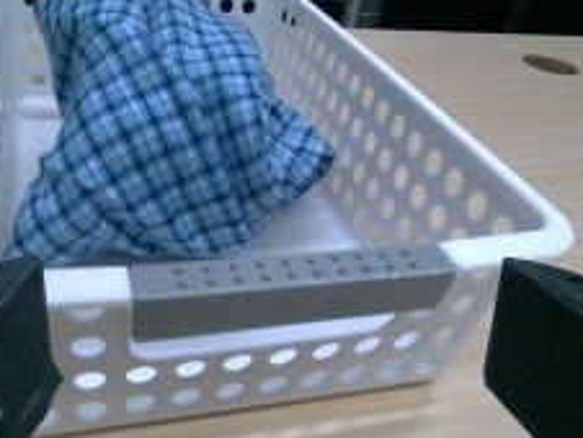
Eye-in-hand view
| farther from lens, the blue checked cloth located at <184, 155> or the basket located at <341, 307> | the blue checked cloth |
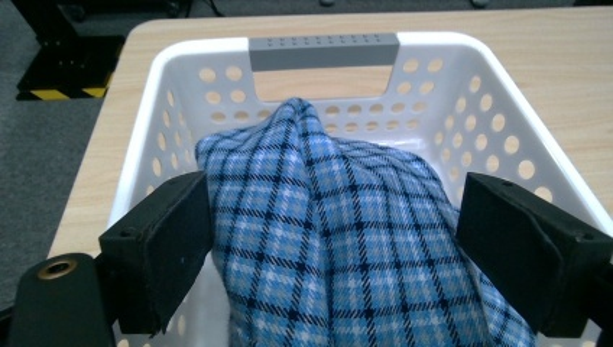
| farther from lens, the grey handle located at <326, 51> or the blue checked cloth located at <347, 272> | the grey handle |
